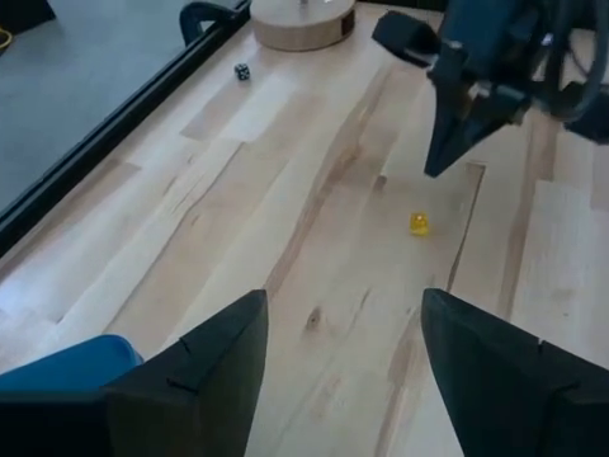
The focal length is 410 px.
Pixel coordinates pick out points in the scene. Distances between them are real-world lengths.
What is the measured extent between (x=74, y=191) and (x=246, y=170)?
0.555 ft

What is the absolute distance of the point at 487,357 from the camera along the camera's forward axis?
7.4cm

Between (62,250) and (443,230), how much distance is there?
0.324 m

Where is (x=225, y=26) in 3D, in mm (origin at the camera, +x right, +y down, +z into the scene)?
(-106, -270, 550)

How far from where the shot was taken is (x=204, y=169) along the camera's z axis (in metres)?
0.403

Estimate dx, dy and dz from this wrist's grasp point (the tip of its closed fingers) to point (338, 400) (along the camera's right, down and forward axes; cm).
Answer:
(1.0, 8.9, 15.1)

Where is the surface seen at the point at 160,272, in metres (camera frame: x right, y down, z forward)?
(-0.116, 0.035, 0.333)

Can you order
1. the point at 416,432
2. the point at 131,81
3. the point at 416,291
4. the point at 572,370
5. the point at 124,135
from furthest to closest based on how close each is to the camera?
the point at 131,81 > the point at 124,135 > the point at 416,291 > the point at 416,432 > the point at 572,370

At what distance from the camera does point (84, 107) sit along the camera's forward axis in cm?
204.9

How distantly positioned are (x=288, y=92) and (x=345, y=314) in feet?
0.926

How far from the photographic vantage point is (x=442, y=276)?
308 mm

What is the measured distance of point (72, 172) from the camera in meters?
0.405

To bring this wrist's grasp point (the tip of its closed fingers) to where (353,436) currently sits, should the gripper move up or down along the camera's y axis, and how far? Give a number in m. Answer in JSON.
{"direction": "down", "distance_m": 0.106}

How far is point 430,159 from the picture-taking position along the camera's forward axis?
330 mm

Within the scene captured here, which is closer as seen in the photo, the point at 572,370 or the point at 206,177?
the point at 572,370

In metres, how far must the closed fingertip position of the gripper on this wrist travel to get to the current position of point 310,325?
0.190

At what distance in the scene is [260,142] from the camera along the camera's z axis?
0.420 meters

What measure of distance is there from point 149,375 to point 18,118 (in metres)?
2.483

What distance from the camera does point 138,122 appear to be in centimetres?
45.7

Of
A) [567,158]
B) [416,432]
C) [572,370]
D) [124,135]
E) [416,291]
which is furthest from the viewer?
[124,135]

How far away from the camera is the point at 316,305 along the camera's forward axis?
30.3 cm

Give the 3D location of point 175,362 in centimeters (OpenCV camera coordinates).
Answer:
(-2.1, 2.2, 6.6)

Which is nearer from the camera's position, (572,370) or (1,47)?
(572,370)

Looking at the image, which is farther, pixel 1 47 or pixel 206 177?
pixel 1 47

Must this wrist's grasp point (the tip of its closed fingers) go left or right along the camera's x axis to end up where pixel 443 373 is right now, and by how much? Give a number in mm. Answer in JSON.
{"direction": "right", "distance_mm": 20}

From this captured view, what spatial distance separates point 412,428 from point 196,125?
358 millimetres

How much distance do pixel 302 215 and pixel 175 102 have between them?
23.3 cm
